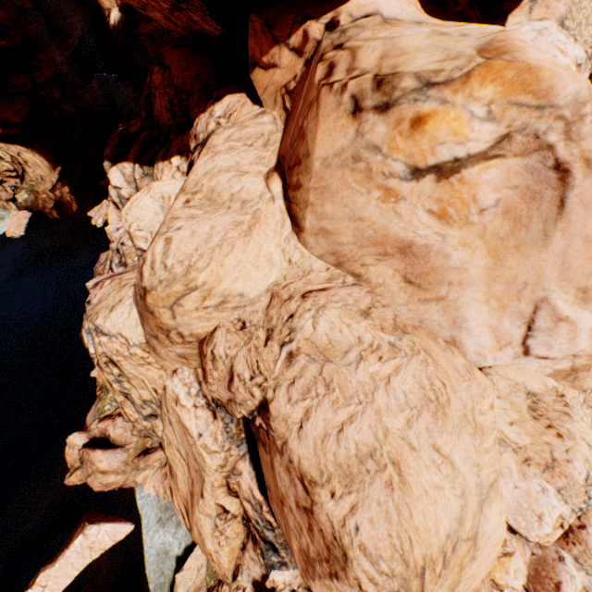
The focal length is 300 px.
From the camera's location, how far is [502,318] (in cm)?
525

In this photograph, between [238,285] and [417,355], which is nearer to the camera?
[417,355]

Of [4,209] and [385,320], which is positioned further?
[4,209]

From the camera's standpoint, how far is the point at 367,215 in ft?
18.7

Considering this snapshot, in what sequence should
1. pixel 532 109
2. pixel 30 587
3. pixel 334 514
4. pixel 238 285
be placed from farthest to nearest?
1. pixel 30 587
2. pixel 238 285
3. pixel 532 109
4. pixel 334 514

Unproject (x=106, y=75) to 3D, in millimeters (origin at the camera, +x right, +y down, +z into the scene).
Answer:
(-33870, -39502, 53000)

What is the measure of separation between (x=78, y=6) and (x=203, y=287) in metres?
44.1

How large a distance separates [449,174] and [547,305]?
2747 mm

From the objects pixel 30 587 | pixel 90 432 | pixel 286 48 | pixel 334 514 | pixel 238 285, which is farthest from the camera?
pixel 90 432

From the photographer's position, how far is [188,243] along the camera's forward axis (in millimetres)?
6652

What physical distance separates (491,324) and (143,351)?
8.14m

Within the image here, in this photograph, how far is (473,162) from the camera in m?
4.77

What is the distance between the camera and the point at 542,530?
4.41 meters

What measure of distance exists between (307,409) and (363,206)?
3.81m

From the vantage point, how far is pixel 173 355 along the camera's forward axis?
745cm

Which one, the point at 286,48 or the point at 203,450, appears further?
the point at 286,48

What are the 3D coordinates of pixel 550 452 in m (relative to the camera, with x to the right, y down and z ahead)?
(4.12, 2.53, 4.78)

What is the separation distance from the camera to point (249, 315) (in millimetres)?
6238

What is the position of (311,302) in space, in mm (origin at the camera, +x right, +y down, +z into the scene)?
(289, 114, 5613)

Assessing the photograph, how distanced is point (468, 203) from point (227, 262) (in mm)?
4754

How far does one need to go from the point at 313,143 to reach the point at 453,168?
2.71m

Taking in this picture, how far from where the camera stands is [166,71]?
1561 cm

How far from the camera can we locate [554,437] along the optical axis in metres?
4.89
